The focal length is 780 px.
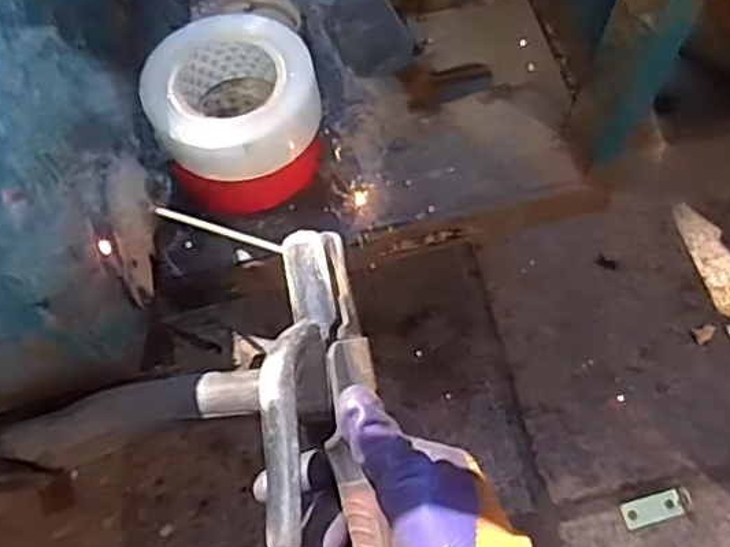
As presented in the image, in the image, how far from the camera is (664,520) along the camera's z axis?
761mm

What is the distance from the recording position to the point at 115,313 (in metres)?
0.566

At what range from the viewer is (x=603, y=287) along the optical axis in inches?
34.59

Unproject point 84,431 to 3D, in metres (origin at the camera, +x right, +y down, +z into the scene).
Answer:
(-0.181, 0.103, 0.541)

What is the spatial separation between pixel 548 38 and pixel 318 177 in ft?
0.821

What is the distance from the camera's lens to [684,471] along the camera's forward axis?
782mm

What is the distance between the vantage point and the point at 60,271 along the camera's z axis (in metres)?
0.515

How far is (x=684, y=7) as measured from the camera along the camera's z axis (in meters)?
0.463

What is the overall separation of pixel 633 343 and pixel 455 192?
338 mm

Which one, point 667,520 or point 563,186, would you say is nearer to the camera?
point 563,186

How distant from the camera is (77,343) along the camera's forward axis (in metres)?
0.542

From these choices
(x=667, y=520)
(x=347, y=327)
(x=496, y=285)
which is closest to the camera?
(x=347, y=327)

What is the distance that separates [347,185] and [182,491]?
378 mm

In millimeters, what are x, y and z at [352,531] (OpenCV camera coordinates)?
(-5, 131, 405)

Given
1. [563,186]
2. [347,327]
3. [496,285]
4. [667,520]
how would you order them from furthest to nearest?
[496,285] > [667,520] > [563,186] > [347,327]

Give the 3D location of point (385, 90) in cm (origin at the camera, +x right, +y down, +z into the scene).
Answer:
(2.0, -16.5, 69.8)

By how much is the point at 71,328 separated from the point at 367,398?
23.6cm

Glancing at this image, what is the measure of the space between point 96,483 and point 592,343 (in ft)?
1.792

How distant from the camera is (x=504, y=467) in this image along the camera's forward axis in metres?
0.809

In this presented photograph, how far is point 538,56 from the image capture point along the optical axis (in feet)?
2.253

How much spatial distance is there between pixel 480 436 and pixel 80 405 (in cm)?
43.1

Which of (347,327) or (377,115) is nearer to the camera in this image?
(347,327)

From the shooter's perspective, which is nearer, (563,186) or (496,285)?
(563,186)
